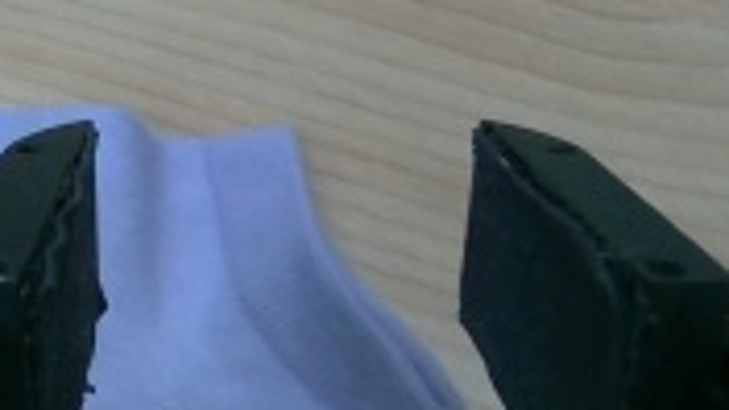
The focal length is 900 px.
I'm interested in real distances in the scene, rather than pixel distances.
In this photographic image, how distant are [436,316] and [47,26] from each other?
0.098 metres

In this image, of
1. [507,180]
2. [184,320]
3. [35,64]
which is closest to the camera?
[507,180]

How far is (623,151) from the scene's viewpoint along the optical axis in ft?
0.565

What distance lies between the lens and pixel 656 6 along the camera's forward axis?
189mm

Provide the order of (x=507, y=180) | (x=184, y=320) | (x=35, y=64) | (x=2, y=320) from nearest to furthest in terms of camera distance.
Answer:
(x=2, y=320), (x=507, y=180), (x=184, y=320), (x=35, y=64)

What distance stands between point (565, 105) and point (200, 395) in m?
0.087

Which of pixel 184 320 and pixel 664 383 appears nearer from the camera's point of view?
pixel 664 383

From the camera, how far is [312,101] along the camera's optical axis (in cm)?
17.3

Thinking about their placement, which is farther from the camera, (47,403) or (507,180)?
(507,180)

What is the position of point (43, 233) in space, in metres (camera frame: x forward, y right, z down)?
(0.075, -0.028, 0.003)

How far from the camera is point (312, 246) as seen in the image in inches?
6.01

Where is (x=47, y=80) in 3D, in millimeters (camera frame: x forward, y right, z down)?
(172, -63, -25)

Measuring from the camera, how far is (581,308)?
0.263 feet

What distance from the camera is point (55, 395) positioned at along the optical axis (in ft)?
0.245

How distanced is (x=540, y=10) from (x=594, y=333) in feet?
0.395

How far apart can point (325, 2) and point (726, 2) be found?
0.079m

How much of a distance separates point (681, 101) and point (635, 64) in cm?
1.1

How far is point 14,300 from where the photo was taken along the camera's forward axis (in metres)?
0.067

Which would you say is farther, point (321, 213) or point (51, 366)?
point (321, 213)

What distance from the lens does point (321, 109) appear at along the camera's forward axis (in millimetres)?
172

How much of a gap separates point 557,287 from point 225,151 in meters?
0.092

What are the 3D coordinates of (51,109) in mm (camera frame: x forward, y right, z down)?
(168, -61, -18)

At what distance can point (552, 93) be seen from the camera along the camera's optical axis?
0.583ft
